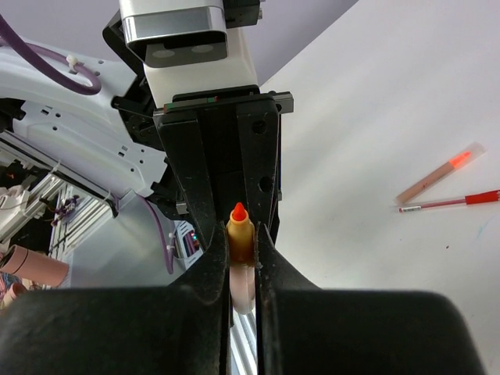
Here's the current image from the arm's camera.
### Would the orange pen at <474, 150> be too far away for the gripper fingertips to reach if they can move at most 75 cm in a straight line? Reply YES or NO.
NO

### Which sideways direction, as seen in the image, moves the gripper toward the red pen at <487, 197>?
right

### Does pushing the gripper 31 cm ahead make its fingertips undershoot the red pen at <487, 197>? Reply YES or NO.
NO

